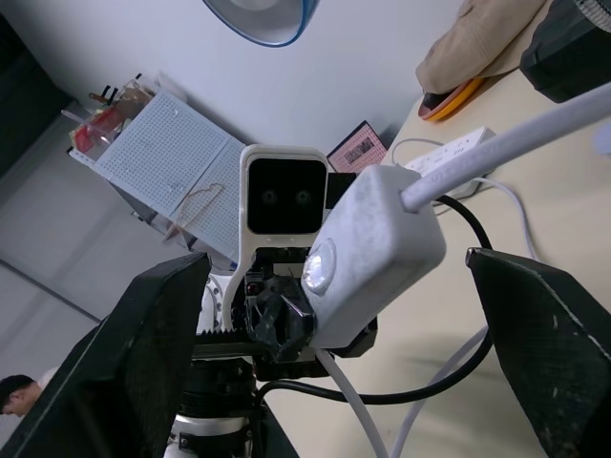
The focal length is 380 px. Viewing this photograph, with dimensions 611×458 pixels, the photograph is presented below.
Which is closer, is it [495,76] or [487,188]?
[487,188]

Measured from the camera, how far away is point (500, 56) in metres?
0.582

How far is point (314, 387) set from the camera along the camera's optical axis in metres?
0.236

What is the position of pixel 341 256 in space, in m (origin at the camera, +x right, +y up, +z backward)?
(0.009, -0.006, -0.085)

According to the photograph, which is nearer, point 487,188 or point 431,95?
point 487,188

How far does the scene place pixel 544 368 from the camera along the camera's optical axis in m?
0.070

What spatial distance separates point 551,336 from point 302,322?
5.4cm

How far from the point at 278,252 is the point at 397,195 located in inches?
5.07

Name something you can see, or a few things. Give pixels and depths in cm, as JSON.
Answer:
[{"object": "switch", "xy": [372, 252], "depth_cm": 7.3}]

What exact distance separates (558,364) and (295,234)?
0.476 feet

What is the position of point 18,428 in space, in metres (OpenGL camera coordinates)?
(-0.041, -0.029, -0.054)

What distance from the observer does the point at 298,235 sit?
202 mm

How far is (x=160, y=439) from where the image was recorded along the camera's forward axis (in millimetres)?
72

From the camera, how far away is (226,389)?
8.96 inches

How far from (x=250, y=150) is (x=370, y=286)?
0.429 feet

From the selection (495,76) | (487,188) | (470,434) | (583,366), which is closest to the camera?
(583,366)

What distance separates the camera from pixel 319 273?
9.1 centimetres

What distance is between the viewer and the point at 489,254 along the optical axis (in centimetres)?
9.0
